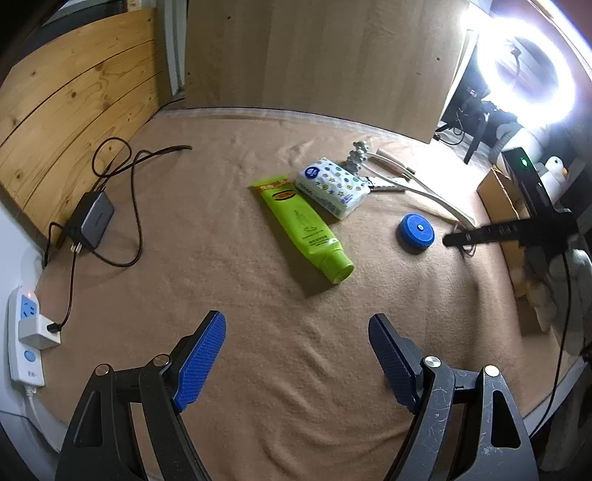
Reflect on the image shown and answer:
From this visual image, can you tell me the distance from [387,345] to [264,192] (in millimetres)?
217

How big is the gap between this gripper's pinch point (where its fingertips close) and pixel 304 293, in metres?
0.083

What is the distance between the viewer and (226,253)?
8.83 inches

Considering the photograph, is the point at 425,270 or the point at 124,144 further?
the point at 124,144

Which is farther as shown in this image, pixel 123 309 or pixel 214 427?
pixel 123 309

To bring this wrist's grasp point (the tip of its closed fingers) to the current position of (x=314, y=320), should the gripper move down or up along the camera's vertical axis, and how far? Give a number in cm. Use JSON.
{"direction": "down", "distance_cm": 2.7}

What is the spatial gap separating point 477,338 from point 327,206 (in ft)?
0.834

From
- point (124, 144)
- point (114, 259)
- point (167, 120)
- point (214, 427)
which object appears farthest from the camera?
point (167, 120)

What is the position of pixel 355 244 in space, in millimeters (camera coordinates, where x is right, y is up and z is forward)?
(65, 10, 250)

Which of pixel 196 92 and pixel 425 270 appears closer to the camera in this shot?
pixel 425 270

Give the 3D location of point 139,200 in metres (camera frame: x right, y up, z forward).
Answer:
(-0.210, 0.069, 0.245)

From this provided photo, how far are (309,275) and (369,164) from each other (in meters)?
0.221

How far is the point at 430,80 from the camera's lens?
0.309 meters

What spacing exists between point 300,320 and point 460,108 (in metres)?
0.647

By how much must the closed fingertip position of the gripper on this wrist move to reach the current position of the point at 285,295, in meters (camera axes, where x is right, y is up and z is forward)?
(-0.011, -0.005, 0.079)

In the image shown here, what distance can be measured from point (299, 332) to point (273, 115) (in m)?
0.390

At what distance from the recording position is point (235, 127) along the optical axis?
1.136ft

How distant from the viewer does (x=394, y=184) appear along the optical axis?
0.985 feet

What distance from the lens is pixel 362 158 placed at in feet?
0.893

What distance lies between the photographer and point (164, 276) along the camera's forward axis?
0.202 meters

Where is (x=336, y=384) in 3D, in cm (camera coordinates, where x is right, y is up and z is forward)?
(3.4, -11.4, 17.3)

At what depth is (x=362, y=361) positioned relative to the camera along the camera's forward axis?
0.185 meters

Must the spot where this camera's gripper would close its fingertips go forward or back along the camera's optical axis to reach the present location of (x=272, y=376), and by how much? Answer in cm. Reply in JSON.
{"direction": "forward", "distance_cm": 4.1}

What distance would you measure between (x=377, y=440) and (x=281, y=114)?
515 millimetres

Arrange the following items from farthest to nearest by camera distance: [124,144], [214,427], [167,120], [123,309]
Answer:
[167,120]
[124,144]
[123,309]
[214,427]

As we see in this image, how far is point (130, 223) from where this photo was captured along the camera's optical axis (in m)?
0.226

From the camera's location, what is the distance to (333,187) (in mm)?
250
